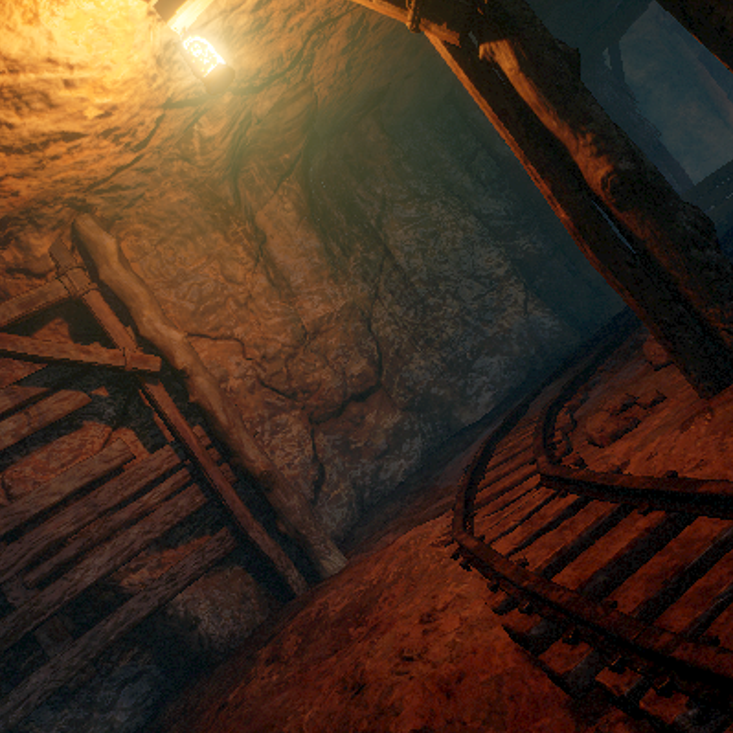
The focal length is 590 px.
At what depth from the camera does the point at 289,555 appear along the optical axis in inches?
254

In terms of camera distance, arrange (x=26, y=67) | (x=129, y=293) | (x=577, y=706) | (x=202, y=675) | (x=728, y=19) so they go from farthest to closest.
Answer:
1. (x=129, y=293)
2. (x=202, y=675)
3. (x=26, y=67)
4. (x=728, y=19)
5. (x=577, y=706)

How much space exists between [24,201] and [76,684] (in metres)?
4.33

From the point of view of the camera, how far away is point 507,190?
34.0 ft

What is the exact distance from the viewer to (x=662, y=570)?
88.0 inches

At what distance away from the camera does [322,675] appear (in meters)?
3.31

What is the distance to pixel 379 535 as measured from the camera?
20.2 feet

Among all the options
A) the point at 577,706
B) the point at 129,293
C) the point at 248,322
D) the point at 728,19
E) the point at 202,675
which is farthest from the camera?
the point at 248,322

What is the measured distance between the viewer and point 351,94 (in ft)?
25.4

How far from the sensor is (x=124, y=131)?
5.30 meters

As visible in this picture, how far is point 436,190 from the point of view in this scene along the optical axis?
967cm

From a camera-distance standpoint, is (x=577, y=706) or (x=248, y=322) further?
(x=248, y=322)

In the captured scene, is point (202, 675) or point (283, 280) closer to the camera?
point (202, 675)

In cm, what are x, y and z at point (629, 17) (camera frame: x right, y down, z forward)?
(435, -580, 1017)

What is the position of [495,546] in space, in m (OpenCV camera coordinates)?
(0.76, 1.08, 3.51)

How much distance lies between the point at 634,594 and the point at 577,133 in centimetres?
248

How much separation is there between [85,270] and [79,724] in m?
4.44

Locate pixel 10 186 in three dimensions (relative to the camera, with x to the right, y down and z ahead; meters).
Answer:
(-3.08, -1.55, 4.98)

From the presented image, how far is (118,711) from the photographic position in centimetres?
547

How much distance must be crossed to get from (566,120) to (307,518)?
432 centimetres

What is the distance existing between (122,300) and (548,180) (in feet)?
14.6

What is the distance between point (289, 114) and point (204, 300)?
2.37 m
